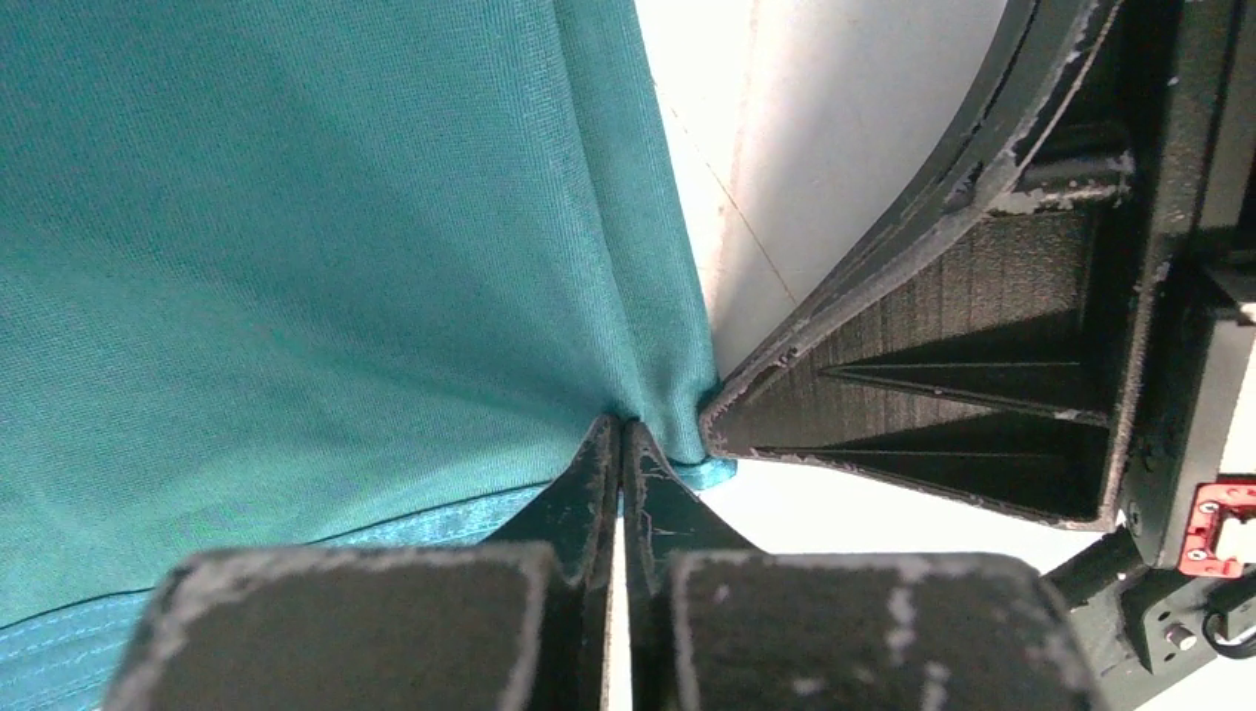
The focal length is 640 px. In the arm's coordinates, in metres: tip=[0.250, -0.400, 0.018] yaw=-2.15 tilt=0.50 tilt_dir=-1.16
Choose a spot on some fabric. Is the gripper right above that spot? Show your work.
Fabric: at (347, 262)
Going straight down, the gripper lands at: (623, 432)
Gap right in the picture ≈ -0.053 m
Gap up in the picture ≈ 0.047 m
Picture right, in the arm's axes = (cos(yaw), sin(yaw)) = (cos(-2.15), sin(-2.15)) = (-0.547, -0.837)
Picture up, in the arm's axes = (-sin(yaw), cos(yaw)) = (0.837, -0.547)
Move = gap right × picture right + gap up × picture up = -0.053 × (-0.547, -0.837) + 0.047 × (0.837, -0.547) = (0.068, 0.019) m
New position = tip + move = (0.250, -0.400) + (0.068, 0.019) = (0.318, -0.381) m
Length of the move = √(0.068² + 0.019²) = 0.071 m
Lined up (within 0.02 m)? 0.071 ≥ 0.02, so no
